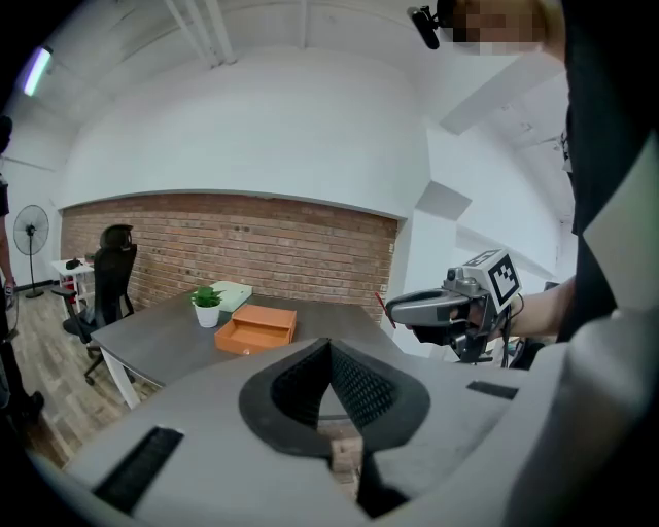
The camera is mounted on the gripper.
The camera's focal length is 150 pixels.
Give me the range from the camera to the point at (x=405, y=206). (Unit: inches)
The camera is 38.6 in from the point at (x=405, y=206).

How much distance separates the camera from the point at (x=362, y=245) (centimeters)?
About 112.1 cm.

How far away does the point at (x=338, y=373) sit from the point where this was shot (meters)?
The camera is 0.087 m from the point at (x=338, y=373).

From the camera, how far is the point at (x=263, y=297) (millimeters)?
1007 mm.

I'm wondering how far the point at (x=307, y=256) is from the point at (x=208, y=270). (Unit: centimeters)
Roughly 74.8 cm.

